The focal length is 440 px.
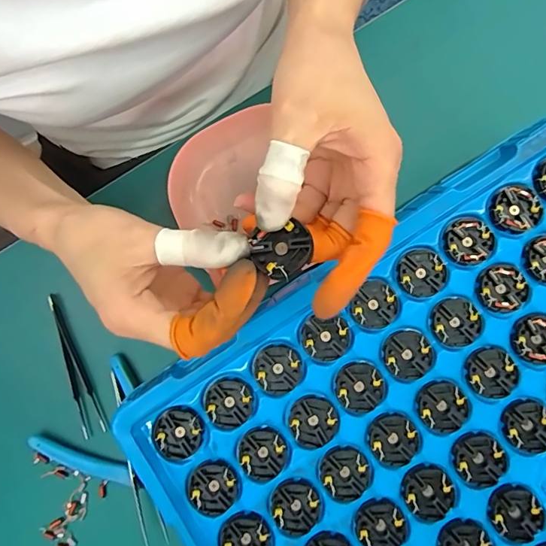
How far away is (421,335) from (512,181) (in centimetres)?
12.0

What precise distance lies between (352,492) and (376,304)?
121mm

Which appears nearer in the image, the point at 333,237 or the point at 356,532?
the point at 333,237

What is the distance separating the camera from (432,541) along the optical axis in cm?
28.6

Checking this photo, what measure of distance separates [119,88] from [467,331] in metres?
0.274

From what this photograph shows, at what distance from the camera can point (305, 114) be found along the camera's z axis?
18.9 cm

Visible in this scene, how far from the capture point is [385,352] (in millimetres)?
291

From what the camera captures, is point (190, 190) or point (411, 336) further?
point (190, 190)

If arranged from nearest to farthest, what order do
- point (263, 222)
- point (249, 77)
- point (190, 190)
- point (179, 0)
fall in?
point (263, 222) < point (179, 0) < point (190, 190) < point (249, 77)

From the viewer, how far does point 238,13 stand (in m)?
0.268

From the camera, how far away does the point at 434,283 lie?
0.941ft

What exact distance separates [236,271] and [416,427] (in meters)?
0.169

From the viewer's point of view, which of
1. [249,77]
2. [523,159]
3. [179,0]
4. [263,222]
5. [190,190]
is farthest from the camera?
[249,77]

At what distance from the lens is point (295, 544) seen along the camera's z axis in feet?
0.951

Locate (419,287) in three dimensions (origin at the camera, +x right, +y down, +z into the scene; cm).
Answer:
(9.8, 0.9, 29.0)

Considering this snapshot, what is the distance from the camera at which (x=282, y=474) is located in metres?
0.293

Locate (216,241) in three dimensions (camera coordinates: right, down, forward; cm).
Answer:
(-2.7, -1.6, 21.7)

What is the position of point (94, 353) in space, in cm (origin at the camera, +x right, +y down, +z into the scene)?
(-29.0, 13.0, 72.7)

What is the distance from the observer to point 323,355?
296 mm

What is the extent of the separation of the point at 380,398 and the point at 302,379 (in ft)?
0.170

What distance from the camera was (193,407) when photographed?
297mm

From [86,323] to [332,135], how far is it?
686 millimetres

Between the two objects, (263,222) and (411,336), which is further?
(411,336)
